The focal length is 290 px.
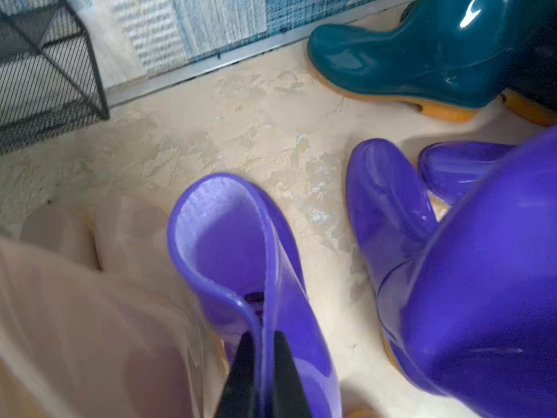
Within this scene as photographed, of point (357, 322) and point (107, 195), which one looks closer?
point (357, 322)

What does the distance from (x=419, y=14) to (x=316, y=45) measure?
12.9 cm

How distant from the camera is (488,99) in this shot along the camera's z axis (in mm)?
349

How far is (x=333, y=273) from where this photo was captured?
1.123 ft

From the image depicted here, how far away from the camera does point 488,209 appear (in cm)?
13.7

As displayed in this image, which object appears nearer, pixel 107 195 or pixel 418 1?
pixel 418 1

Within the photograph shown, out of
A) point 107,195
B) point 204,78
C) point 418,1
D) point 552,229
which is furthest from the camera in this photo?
point 204,78

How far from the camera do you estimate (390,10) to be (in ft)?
1.47

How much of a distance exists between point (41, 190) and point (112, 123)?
11.9 centimetres

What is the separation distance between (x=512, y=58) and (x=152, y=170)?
43.6 centimetres

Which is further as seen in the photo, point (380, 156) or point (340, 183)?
point (340, 183)

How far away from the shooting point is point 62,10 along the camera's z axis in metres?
0.30

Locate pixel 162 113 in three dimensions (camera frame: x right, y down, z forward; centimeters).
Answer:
(-16.3, -12.6, 39.2)

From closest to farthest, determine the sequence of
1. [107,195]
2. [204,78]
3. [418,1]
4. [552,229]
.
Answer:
[552,229] < [418,1] < [107,195] < [204,78]

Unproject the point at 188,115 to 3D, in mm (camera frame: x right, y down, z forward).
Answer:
(-126, -123, 392)

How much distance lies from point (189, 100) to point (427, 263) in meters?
0.35

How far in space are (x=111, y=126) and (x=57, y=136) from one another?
2.97 inches

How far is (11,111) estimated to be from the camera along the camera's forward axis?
37.0 cm

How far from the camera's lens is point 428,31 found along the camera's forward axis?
1.013 feet

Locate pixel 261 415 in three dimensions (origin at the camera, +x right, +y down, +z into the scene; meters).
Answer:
(-0.004, 0.043, 0.070)

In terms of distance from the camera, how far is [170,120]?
390 millimetres

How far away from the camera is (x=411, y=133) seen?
0.39m

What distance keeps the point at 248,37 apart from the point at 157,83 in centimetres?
15.8
